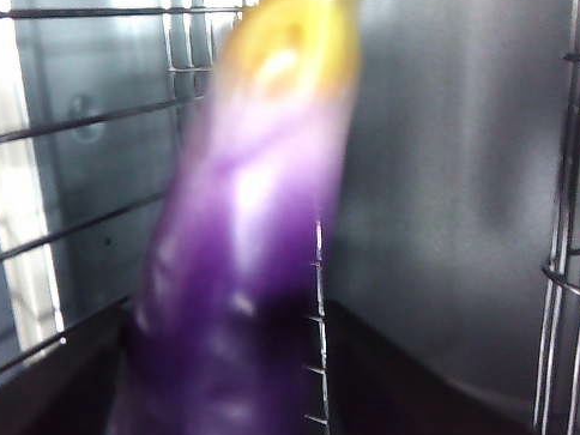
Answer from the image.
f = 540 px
TCP line-up move for the eggplant at <243, 253>: 0.3 cm right, 2.1 cm up
the eggplant at <243, 253> distance from viewpoint: 10.9 cm
